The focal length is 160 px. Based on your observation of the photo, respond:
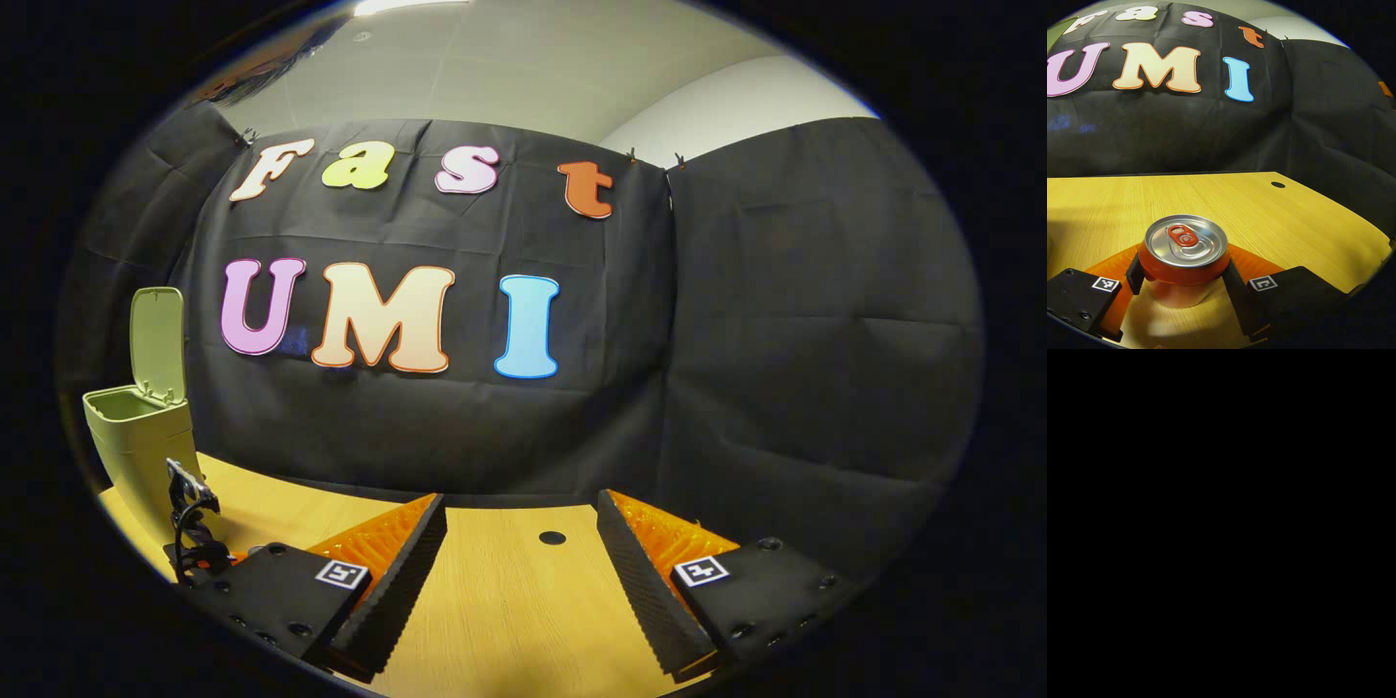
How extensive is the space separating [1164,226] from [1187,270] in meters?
0.042

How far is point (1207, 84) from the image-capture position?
516 millimetres

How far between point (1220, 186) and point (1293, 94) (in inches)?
31.06

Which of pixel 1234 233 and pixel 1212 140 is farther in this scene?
pixel 1212 140

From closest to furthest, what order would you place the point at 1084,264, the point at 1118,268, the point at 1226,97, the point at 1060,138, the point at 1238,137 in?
the point at 1118,268 → the point at 1084,264 → the point at 1060,138 → the point at 1226,97 → the point at 1238,137

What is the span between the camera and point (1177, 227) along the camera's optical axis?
4.10 inches

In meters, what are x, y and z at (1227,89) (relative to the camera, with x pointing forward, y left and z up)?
(0.559, -0.048, 0.404)

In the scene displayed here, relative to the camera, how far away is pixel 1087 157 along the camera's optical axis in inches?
15.00

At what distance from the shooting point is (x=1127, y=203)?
0.263 metres

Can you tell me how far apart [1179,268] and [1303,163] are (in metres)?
0.841

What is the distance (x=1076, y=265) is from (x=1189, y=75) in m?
0.688

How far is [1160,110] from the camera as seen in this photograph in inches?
18.27

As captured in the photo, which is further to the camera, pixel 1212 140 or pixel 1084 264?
pixel 1212 140

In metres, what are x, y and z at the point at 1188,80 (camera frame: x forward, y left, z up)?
(0.473, 0.098, 0.409)

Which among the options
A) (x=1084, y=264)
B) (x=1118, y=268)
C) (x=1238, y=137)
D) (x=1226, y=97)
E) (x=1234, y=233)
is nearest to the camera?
(x=1118, y=268)

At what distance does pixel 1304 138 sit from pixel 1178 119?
0.655 meters

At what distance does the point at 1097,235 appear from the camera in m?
0.157

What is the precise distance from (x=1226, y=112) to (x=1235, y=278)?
63.1cm

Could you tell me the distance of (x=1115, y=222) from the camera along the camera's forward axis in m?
0.199

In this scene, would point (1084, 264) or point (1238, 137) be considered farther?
point (1238, 137)

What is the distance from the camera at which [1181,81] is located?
0.461 meters

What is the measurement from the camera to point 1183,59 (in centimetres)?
43.5

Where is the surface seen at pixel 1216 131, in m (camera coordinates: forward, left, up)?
(0.603, 0.017, 0.199)
